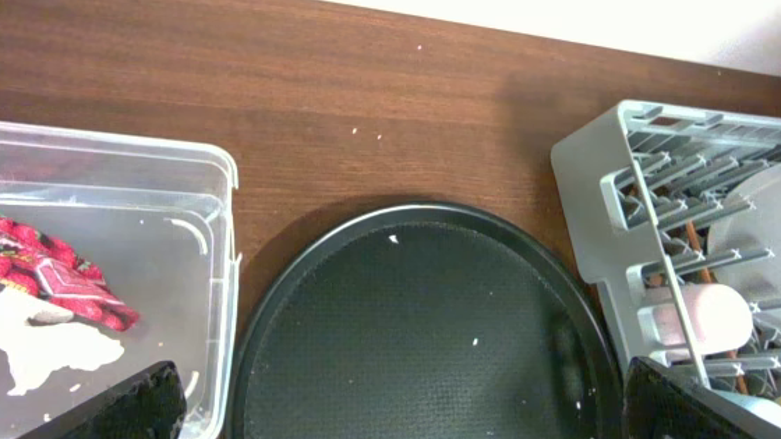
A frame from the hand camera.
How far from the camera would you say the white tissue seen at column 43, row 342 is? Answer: Around 28.7 centimeters
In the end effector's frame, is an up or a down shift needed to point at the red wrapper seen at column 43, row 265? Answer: Down
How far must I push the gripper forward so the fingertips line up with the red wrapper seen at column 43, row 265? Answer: Around 18.7 centimeters
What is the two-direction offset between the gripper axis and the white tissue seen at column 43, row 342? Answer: 23.2 centimeters to the left, then 12.2 centimeters down
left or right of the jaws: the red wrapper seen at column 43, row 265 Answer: Left
